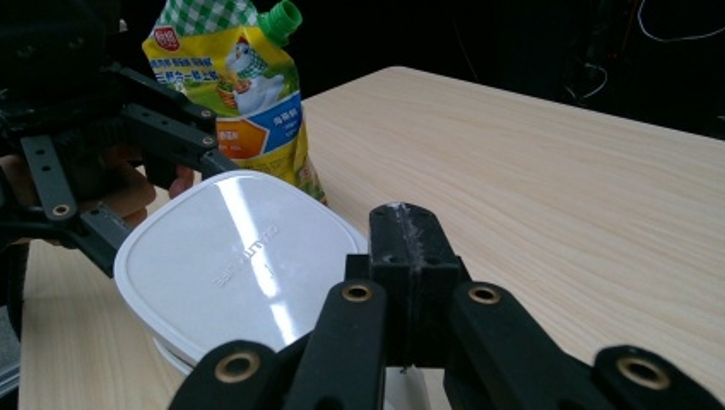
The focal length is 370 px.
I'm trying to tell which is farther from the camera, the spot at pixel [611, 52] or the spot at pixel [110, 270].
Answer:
The spot at pixel [611, 52]
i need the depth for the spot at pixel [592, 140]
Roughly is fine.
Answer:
About 40 cm
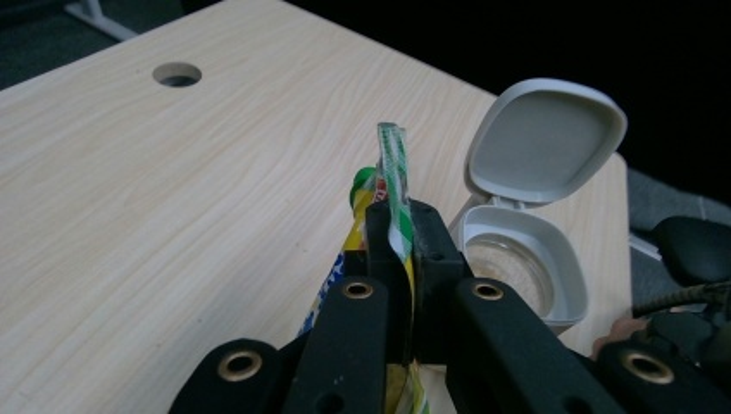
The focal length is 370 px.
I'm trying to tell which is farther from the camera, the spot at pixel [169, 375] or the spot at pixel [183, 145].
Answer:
The spot at pixel [183, 145]
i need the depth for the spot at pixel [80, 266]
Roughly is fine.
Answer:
About 26 cm
